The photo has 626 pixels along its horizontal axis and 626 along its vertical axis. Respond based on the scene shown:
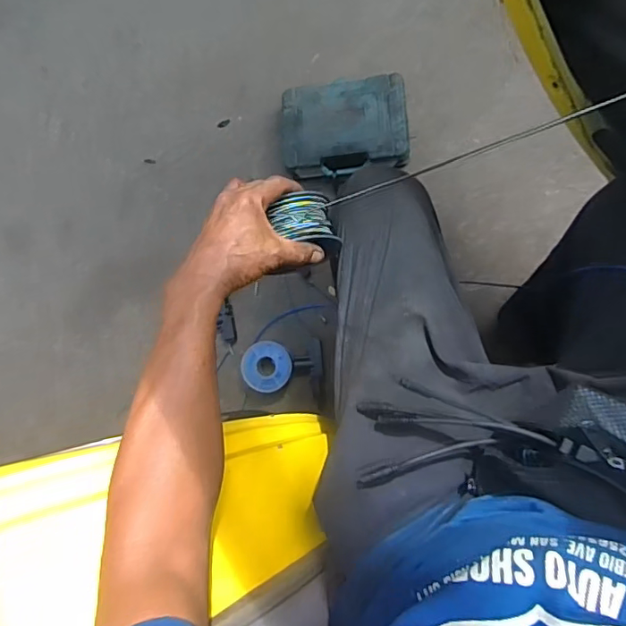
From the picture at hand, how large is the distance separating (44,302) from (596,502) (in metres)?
1.109

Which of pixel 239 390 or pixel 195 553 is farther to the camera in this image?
pixel 239 390

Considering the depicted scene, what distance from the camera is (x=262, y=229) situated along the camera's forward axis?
492 mm

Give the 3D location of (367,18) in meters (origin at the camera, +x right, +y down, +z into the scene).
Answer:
(0.112, -0.610, 1.095)

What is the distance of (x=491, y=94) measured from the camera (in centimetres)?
105.5

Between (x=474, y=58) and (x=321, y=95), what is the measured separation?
32.0 cm

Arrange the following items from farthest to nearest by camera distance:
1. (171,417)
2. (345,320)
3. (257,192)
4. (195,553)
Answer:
1. (345,320)
2. (257,192)
3. (171,417)
4. (195,553)

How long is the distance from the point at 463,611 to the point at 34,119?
1276 millimetres

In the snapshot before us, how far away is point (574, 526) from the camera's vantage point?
0.383 m

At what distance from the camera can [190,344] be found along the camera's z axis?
43.4 cm

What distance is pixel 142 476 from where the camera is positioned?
377mm

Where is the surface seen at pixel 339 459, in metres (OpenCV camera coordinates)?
(0.024, 0.135, 0.483)

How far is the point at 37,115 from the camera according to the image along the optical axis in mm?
1166

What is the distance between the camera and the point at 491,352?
986mm

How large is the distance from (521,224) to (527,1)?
476mm

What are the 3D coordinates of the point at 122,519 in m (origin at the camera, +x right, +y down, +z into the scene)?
(-0.134, 0.144, 0.359)

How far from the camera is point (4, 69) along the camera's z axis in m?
1.190

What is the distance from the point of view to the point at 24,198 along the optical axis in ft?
3.763

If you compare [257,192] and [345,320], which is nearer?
[257,192]

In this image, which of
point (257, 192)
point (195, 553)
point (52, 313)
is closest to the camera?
point (195, 553)

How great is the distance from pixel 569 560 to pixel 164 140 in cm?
106.7

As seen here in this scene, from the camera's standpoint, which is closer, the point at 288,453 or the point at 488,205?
the point at 288,453

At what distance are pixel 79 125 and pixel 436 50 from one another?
78.9 centimetres
